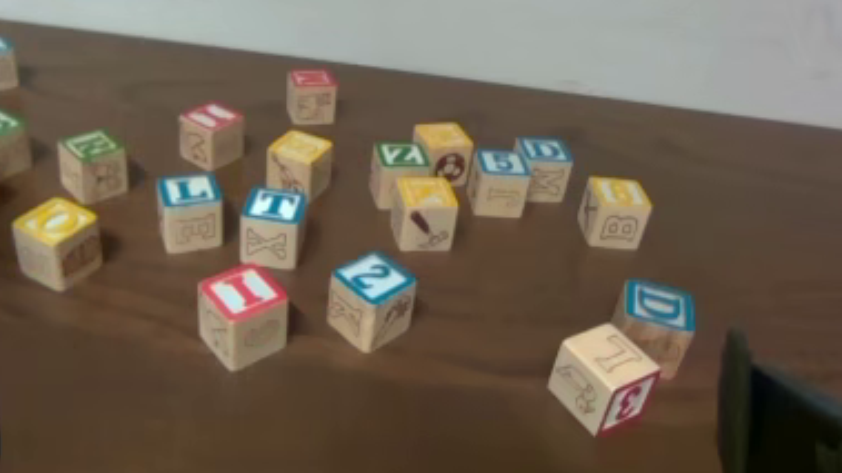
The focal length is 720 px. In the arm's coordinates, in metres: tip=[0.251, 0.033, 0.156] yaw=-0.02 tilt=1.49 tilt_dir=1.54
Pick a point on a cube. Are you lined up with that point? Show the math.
Cube: pixel (607, 371)
Where the gripper would land, going straight down: below the image
Gap right in the image ≈ 0.113 m
Gap up in the image ≈ 0.154 m
Image right, in the arm's axes = (cos(yaw), sin(yaw)) = (cos(-0.02), sin(-0.02)) = (1.000, -0.020)
Image up, in the arm's axes = (-sin(yaw), cos(yaw)) = (0.020, 1.000)
Move = gap right * image right + gap up * image up = 0.113 * (1.000, -0.020) + 0.154 * (0.020, 1.000) = (0.116, 0.152) m
Goal = tip + move = (0.251, 0.033) + (0.116, 0.152) = (0.367, 0.185) m
Length of the move = sqrt(0.116^2 + 0.152^2) = 0.191 m
Lined up (within 0.02 m)? 0.191 >= 0.02, so no
